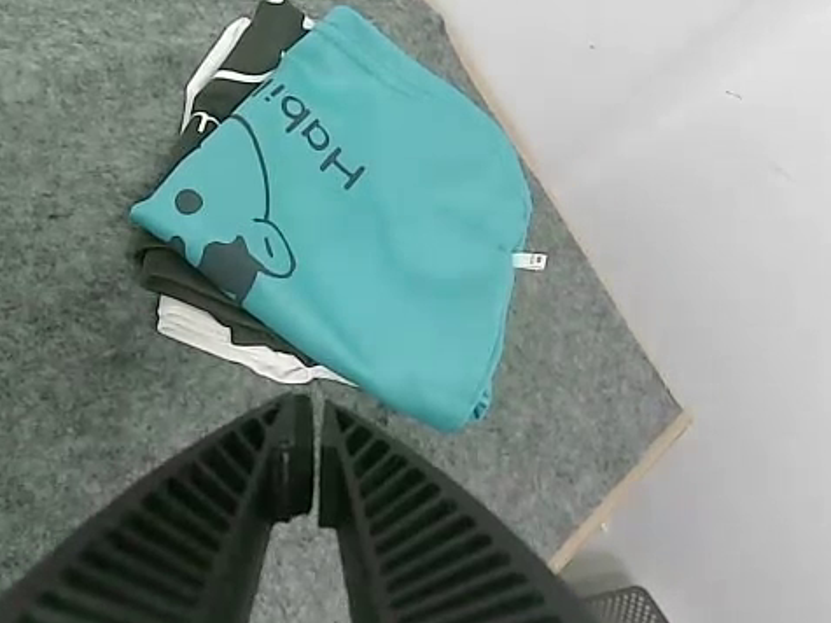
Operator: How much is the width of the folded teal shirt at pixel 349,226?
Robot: 139 millimeters.
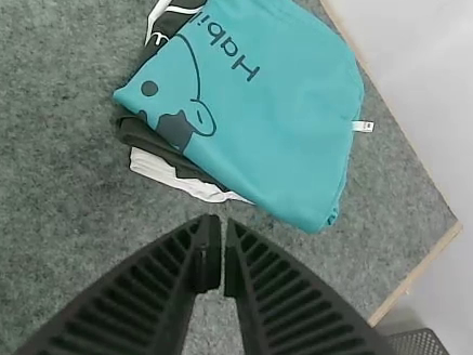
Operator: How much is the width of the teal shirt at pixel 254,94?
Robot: 139 millimeters.
